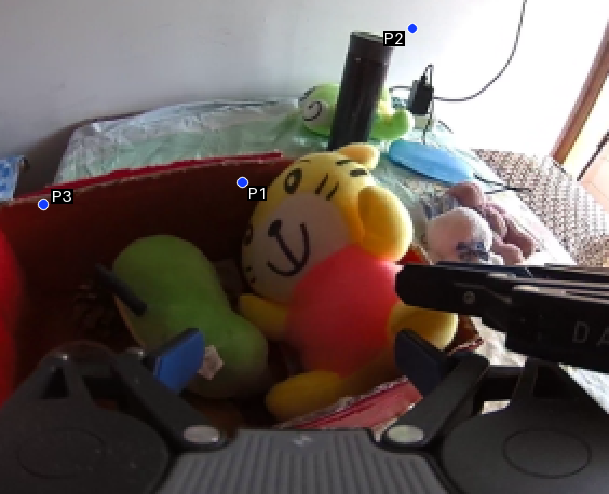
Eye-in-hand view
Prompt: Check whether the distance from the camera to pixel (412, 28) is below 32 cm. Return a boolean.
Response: False

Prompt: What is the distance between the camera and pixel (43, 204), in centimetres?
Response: Around 20.2 cm

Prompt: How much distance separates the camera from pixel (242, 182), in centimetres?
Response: Around 27.1 cm

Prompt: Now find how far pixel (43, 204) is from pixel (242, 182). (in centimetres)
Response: Around 16.0 cm

